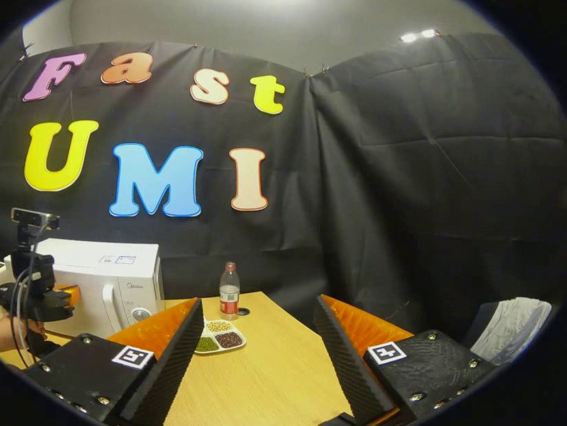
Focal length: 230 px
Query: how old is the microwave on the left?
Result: i can't tell its age from the photo.
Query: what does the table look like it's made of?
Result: light wood
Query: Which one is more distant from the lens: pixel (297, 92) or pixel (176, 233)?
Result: pixel (297, 92)
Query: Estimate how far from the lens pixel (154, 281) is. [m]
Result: 0.390
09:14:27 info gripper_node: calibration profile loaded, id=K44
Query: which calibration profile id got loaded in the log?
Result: K44
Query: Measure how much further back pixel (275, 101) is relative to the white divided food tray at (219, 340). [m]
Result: 0.533
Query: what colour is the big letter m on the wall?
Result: blue
